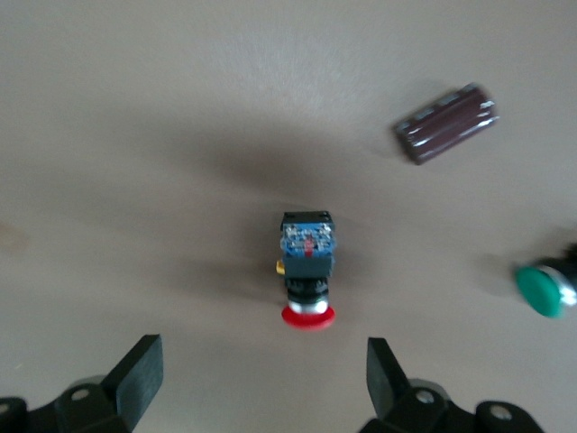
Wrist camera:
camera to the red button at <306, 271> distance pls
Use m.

0.231 m

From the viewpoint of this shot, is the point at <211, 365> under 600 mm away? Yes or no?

yes

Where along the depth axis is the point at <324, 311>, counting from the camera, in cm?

24.4 cm

